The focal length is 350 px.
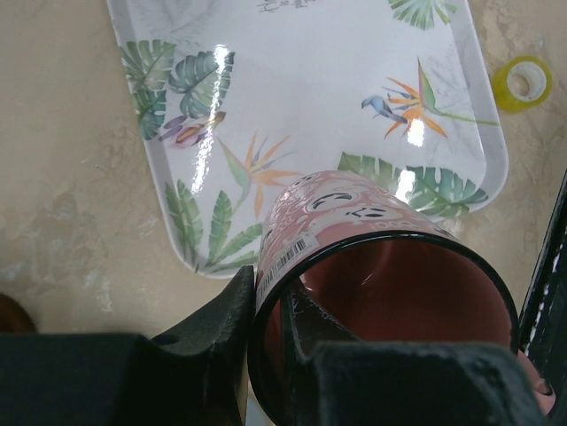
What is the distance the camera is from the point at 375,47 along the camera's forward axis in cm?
31.3

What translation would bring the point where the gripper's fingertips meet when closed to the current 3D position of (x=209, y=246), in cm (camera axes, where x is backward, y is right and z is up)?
(-16.3, -6.3, -0.2)

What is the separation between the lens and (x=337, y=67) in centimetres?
31.2

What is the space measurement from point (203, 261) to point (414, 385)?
0.291 meters

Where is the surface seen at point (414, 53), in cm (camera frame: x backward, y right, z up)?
(-31.4, 11.6, 14.9)

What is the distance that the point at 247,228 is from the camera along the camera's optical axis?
31.2 cm

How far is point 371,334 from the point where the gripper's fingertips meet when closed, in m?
0.063

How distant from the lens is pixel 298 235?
121 millimetres

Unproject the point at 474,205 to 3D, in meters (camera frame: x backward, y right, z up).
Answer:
(-0.304, 0.166, 0.009)

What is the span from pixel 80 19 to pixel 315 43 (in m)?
0.220

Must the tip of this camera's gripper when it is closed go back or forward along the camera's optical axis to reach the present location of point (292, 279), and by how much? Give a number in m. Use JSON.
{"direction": "back", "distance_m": 0.045}

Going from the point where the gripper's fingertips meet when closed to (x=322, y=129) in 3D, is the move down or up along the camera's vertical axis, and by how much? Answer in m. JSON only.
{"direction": "up", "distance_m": 0.103}

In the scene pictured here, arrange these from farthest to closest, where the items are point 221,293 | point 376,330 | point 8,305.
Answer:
point 8,305 > point 376,330 > point 221,293

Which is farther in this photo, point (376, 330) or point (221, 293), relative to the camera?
point (376, 330)

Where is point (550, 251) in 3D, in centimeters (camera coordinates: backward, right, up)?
(-32.0, 24.7, -3.3)

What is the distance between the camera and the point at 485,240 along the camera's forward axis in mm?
320

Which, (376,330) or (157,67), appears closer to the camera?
(376,330)

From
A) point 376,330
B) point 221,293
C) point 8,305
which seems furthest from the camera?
point 8,305

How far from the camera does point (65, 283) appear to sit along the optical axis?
31.2 centimetres

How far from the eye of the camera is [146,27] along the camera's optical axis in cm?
31.1

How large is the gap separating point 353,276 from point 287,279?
106mm

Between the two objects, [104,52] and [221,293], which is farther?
[104,52]

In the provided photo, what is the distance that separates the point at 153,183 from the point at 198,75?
10.6cm

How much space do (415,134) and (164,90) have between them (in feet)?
0.760

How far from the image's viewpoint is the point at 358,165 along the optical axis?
0.313m

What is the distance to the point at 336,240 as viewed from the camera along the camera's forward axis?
10.2cm
